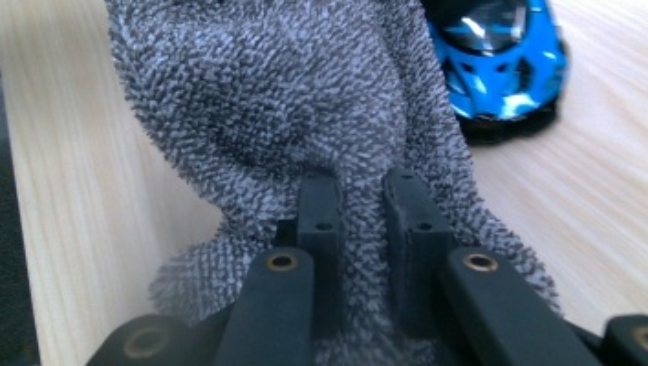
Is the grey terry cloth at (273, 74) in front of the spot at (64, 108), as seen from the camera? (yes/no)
Yes.
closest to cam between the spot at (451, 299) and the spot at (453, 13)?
The spot at (451, 299).
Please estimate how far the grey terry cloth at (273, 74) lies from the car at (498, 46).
124 millimeters.
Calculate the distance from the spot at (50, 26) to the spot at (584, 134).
322 millimeters.
